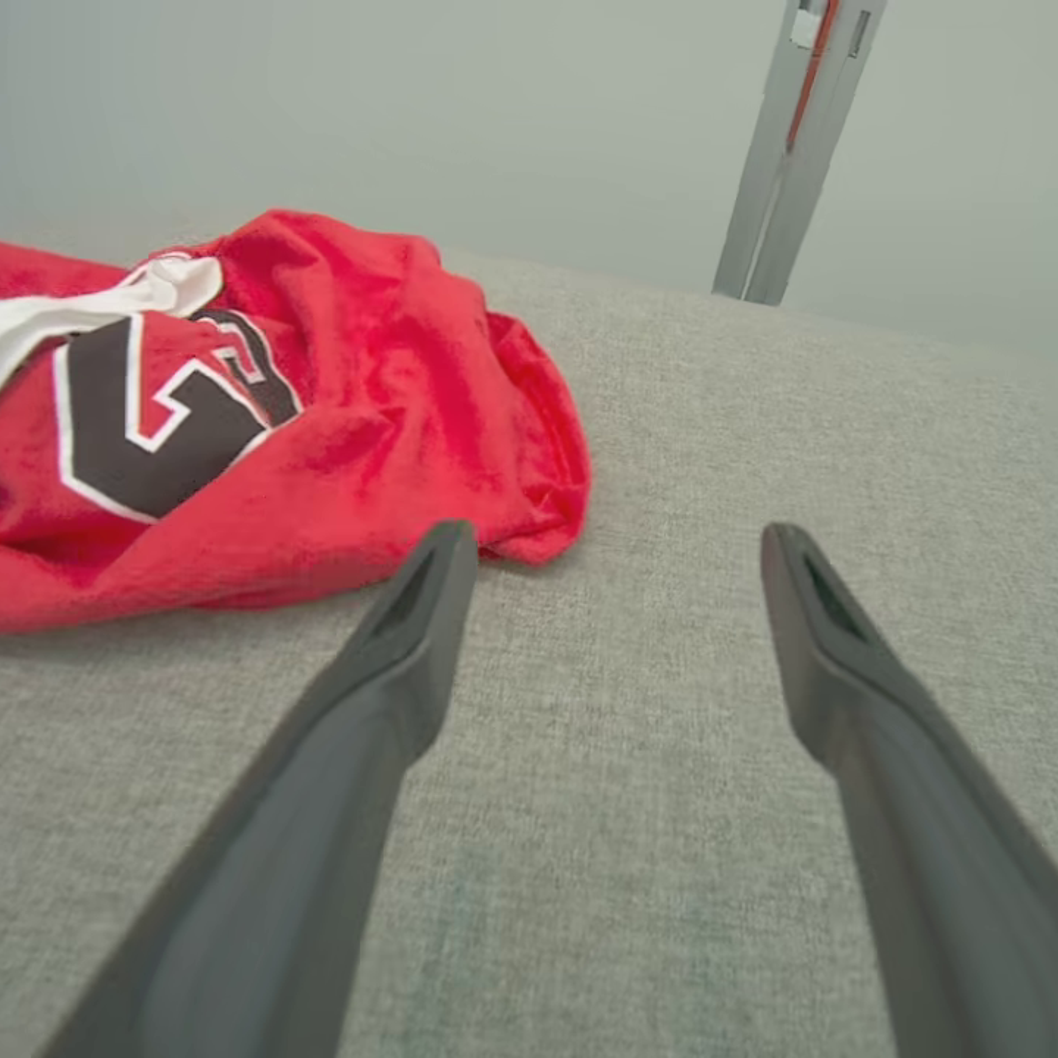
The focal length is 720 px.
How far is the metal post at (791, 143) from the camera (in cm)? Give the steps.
Physical span ≈ 7.6 cm
Endpoints: (754, 131), (832, 157)
Apparent span = √((832 - 754)² + (157 - 131)²) = 82 px
Distance = focal length · physical span / apparent span = 720 · 7.6 / 82 = 66.7 cm
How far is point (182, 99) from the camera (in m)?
0.65
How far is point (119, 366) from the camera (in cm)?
18.0
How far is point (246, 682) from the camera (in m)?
0.17
